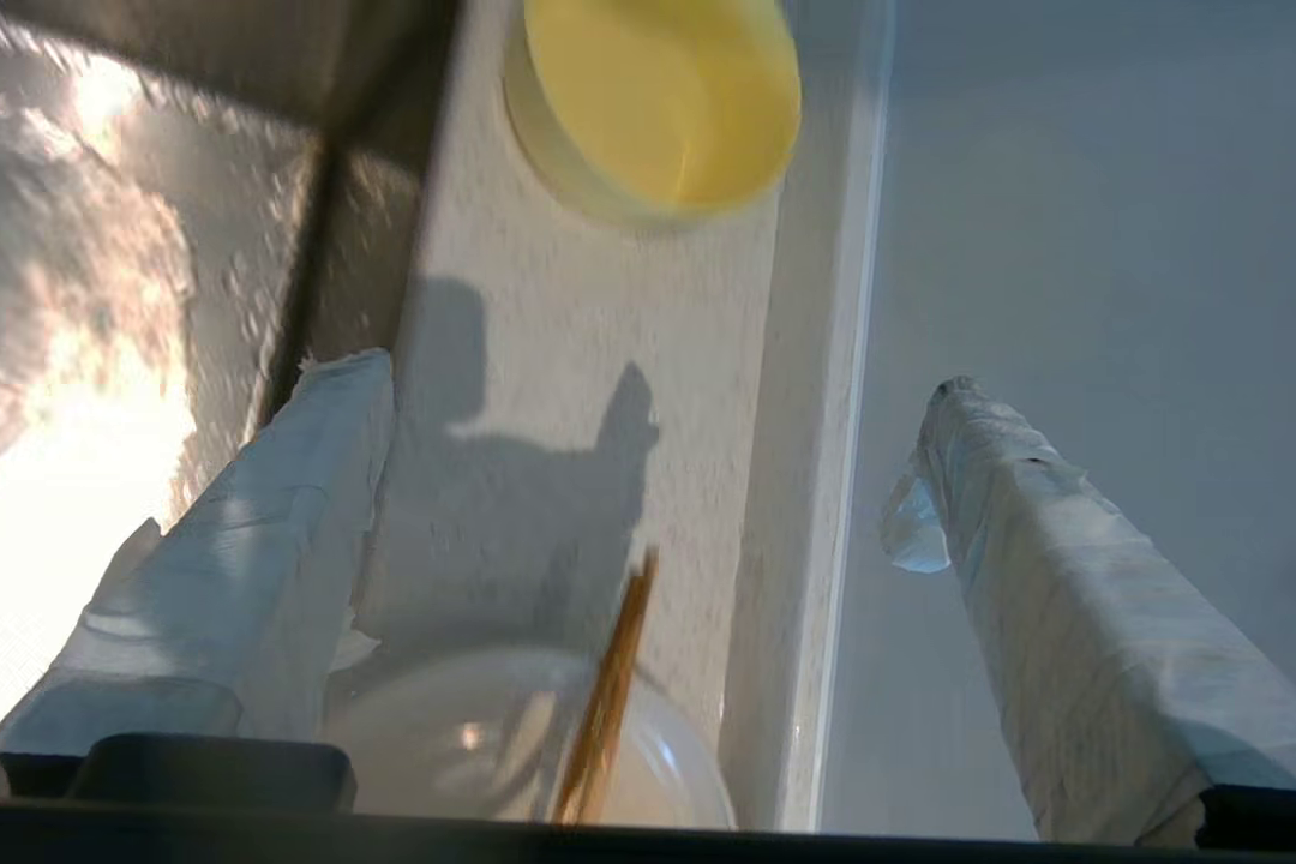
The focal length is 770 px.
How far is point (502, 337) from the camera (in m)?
0.29
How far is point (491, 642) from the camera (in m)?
0.28
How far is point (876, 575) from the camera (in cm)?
31.0
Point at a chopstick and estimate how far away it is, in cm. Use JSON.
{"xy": [585, 781], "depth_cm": 27.1}
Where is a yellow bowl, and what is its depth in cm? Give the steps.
Location: (648, 82)
Endpoints: (509, 111), (799, 111)
Span in pixels = 799 − 509 = 290 px
Physical span ≈ 11.9 cm
Distance from the camera = focal length × physical span / span in pixels = 770 × 11.9 / 290 = 31.6 cm
